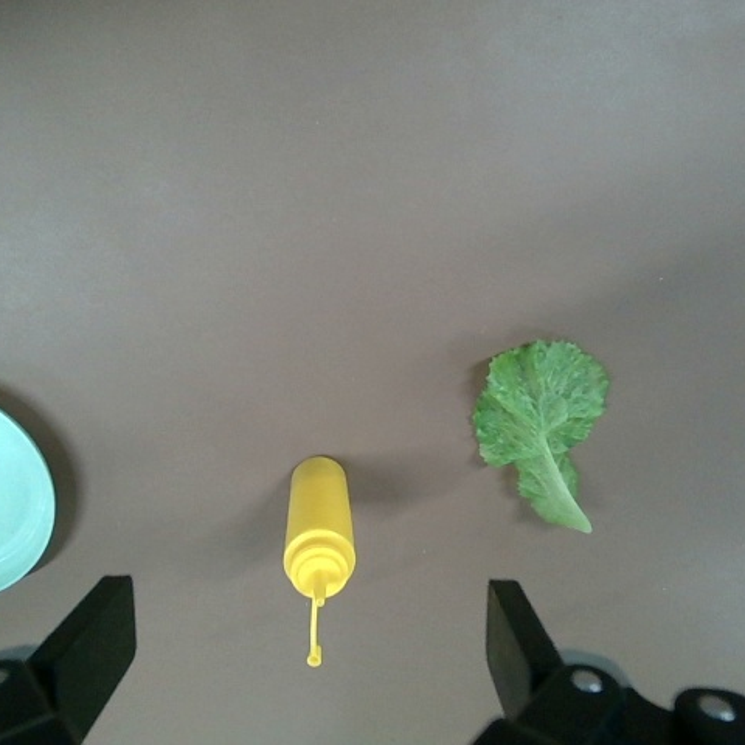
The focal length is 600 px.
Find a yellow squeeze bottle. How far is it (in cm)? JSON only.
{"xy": [318, 554], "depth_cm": 38.4}
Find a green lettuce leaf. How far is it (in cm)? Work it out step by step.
Position in the image: (540, 404)
Opposite edges: (529, 498), (547, 342)
Size in the image = √((547 − 529)² + (498 − 342)²) = 157 px
True size ≈ 13.6 cm
Depth = focal length × true size / size in the image = 600 × 13.6 / 157 = 52.0 cm
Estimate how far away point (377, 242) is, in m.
0.48
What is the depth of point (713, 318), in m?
0.51
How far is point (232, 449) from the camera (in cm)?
51.9
